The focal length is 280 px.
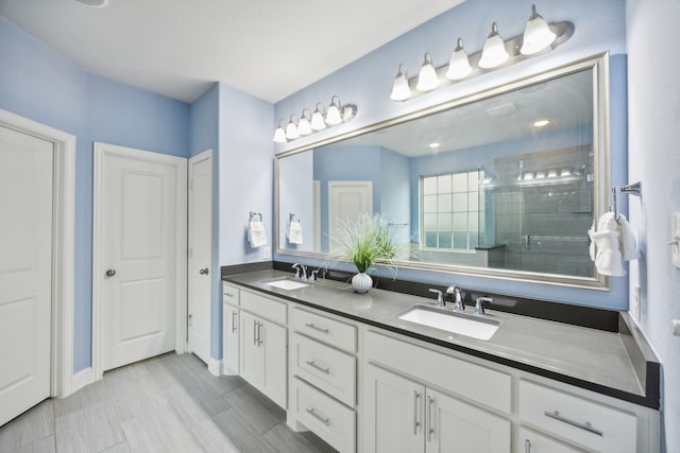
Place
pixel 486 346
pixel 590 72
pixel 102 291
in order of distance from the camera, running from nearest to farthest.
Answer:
1. pixel 486 346
2. pixel 590 72
3. pixel 102 291

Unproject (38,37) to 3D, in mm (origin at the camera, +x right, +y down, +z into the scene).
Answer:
(-2029, -1274, 1914)

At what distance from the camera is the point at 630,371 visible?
86 cm

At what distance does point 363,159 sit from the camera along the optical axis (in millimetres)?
2119

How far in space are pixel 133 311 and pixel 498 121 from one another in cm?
326

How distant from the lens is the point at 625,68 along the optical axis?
44.8 inches

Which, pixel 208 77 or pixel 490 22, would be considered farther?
pixel 208 77

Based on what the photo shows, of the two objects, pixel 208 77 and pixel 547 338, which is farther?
pixel 208 77

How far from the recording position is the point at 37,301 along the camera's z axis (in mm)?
2027

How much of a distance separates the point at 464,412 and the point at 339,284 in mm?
1225

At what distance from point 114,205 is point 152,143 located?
66cm

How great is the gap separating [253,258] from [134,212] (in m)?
1.16

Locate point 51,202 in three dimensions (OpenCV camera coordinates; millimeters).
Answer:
(-2142, -181, 2109)

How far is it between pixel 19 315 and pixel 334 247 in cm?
220

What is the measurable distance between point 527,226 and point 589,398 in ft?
2.50

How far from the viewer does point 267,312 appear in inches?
76.7

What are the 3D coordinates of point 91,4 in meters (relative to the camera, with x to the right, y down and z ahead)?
(-1.40, -1.26, 1.61)

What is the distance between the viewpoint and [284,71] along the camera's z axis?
90.8 inches

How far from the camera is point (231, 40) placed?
194 centimetres

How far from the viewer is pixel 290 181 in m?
2.73

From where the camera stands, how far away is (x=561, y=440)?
86 cm

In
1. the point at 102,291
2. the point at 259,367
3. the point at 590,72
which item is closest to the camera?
the point at 590,72

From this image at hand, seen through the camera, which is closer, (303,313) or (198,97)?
(303,313)
